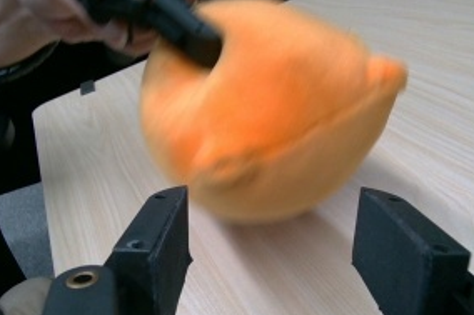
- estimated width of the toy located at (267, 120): 11.9 cm
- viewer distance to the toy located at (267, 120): 15.3 cm
